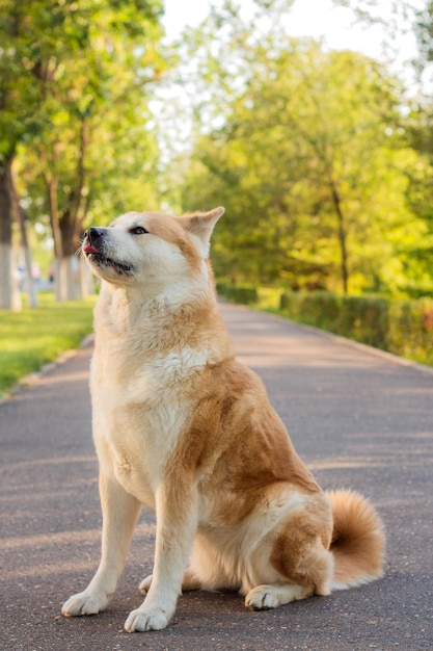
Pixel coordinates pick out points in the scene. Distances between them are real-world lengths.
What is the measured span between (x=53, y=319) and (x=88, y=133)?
13202 mm

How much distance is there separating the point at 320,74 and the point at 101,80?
42.2 ft

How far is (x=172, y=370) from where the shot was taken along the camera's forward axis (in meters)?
4.18

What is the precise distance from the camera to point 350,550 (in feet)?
16.0

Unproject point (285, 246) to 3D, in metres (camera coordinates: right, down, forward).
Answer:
(3.20, -3.66, 45.94)

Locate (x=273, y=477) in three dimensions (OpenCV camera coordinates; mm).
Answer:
(253, 674, 4355)

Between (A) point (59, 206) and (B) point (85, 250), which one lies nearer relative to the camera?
(B) point (85, 250)

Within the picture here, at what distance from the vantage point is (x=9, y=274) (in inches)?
1304

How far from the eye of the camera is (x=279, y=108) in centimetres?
3650

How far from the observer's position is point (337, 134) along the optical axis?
35062 mm

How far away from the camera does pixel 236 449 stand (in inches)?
166

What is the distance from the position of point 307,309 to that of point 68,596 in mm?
30622

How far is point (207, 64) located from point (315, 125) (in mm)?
5292

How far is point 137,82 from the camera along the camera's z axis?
1518 inches

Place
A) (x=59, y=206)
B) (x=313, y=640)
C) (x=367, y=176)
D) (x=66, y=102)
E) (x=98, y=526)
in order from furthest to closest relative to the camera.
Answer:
(x=59, y=206) > (x=367, y=176) > (x=66, y=102) > (x=98, y=526) > (x=313, y=640)

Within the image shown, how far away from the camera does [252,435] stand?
426 cm

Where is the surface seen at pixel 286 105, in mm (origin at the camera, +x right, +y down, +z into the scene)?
(2562, -8086, 36219)

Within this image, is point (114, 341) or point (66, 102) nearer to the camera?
point (114, 341)

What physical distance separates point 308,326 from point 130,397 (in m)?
28.6

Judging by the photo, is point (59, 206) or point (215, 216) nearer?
point (215, 216)

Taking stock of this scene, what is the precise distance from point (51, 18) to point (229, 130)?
18.7m

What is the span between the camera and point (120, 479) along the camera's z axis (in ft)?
14.0

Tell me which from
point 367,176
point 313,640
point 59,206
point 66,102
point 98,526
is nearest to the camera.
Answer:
point 313,640
